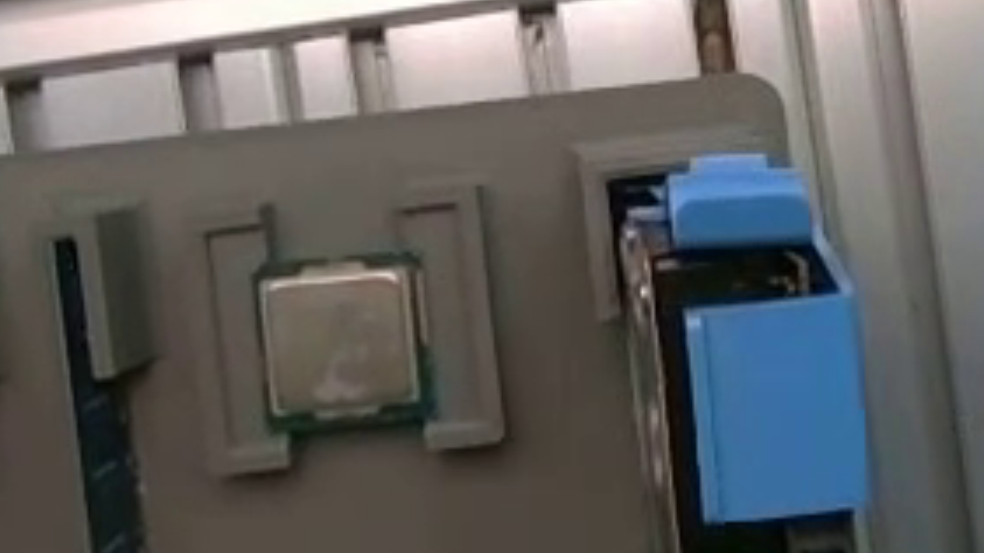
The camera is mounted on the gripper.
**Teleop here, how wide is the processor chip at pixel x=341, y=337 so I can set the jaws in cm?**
approximately 3.4 centimeters

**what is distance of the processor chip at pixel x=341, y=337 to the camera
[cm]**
approximately 30.2 centimeters

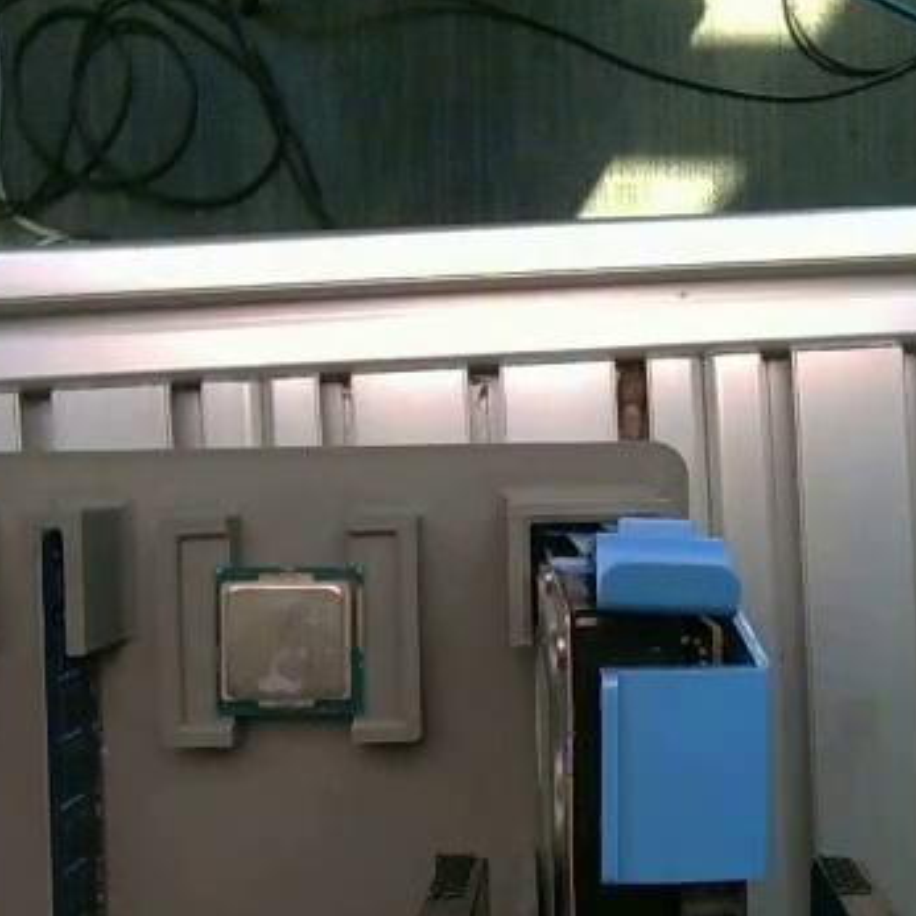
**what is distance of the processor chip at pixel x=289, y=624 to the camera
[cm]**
approximately 26.1 centimeters

